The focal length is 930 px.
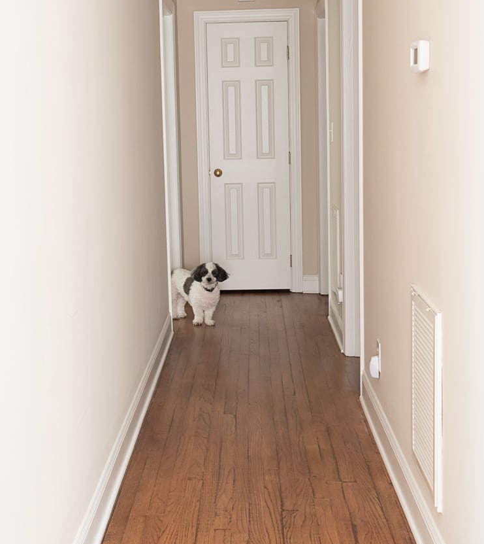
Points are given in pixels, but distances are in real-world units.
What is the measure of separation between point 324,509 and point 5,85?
6.17 ft

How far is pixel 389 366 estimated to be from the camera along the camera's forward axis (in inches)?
146

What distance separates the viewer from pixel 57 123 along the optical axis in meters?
2.62

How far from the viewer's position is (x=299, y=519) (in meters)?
3.14

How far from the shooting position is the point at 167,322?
5.87 m

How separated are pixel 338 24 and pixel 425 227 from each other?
3012 millimetres

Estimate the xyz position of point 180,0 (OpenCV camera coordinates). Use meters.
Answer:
(-0.47, -2.05, 7.18)

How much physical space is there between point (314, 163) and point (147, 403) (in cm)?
339

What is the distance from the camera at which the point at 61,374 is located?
2.57 meters

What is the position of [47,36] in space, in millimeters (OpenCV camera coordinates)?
(-521, -629, 2521)

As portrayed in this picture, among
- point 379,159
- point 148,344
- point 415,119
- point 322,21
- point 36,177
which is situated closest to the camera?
point 36,177

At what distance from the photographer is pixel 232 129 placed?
7.36 metres

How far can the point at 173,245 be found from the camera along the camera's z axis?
22.0ft

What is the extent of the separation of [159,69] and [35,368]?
3.67m

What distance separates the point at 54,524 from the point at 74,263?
2.60 feet

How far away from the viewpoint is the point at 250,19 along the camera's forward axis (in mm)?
7226

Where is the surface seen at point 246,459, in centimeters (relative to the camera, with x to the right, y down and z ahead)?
(2, 75, 374)

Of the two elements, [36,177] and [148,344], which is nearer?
[36,177]

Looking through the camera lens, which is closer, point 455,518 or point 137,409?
point 455,518

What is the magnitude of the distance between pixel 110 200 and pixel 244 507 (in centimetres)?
127

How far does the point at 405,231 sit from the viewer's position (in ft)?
10.8

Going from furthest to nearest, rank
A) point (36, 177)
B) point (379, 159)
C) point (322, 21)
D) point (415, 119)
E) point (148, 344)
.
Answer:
point (322, 21) → point (148, 344) → point (379, 159) → point (415, 119) → point (36, 177)

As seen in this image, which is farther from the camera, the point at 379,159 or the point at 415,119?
the point at 379,159
